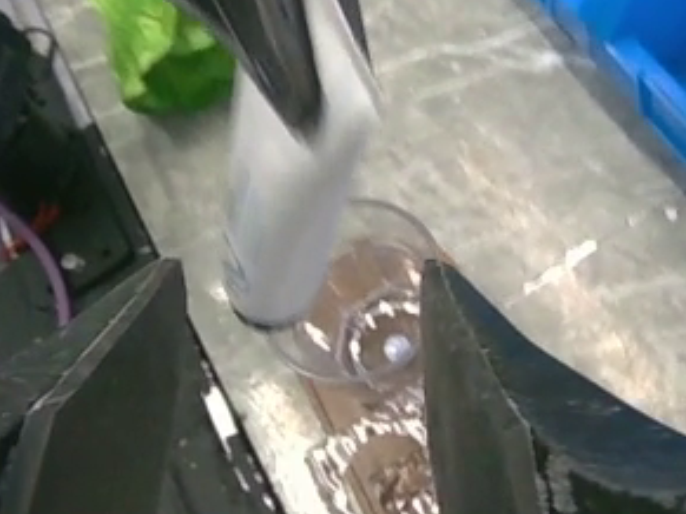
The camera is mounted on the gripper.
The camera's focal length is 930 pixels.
How far is pixel (41, 404) located from pixel (456, 199)?
(A) 456 mm
(B) 793 mm
A
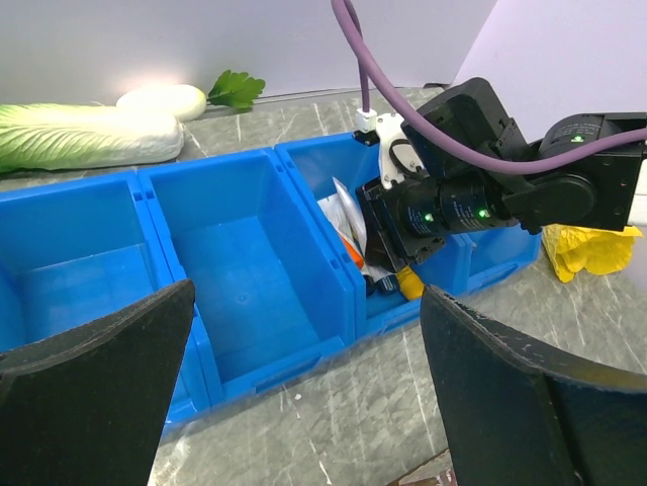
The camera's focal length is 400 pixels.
How far is pixel (182, 78) located from pixel (499, 424)?
(A) 305 mm
(B) 657 mm
B
